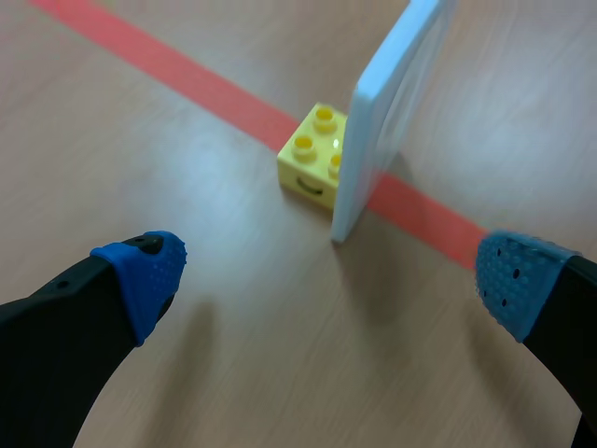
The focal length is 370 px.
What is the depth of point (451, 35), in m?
0.186
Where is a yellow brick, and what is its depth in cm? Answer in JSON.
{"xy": [310, 159], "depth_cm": 13.5}
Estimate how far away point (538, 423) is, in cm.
12.4
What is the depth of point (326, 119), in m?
0.142
